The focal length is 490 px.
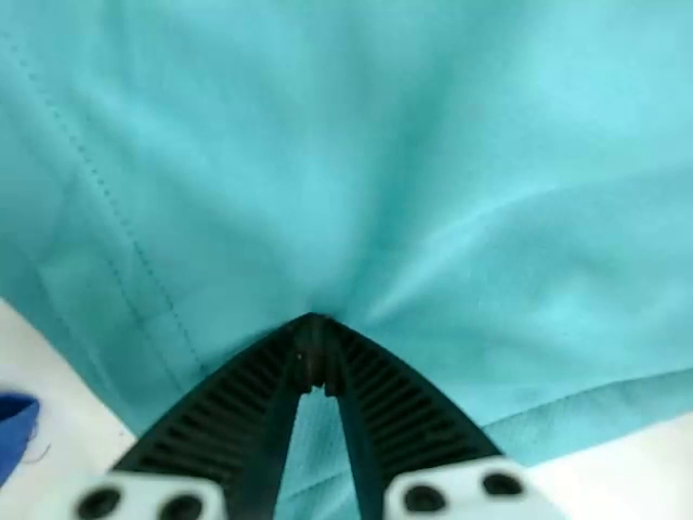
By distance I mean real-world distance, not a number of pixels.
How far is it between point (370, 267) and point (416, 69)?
45mm

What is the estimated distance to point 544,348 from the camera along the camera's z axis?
0.127 metres

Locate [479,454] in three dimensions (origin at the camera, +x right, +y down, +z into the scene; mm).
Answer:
(23, 33, 83)

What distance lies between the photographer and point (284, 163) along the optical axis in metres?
0.107

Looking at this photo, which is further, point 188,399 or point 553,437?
point 553,437

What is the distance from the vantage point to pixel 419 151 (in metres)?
0.110

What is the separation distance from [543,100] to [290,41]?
0.056m

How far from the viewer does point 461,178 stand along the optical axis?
0.368 feet

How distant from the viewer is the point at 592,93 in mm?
108

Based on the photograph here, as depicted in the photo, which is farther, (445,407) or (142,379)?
(142,379)

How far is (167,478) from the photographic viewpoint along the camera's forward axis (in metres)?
0.077

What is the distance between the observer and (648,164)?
0.376 ft

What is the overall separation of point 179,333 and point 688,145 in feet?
0.416

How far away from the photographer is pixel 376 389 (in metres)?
0.097

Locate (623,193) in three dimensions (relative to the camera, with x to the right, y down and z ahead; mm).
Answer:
(66, -16, 117)

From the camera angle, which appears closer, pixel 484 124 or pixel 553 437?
pixel 484 124

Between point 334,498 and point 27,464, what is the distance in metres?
0.083

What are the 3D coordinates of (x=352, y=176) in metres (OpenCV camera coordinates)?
(0.002, -0.019, 0.110)

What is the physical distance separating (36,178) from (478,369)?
0.368ft

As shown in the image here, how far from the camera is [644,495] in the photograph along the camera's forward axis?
145 mm

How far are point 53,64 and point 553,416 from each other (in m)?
0.146
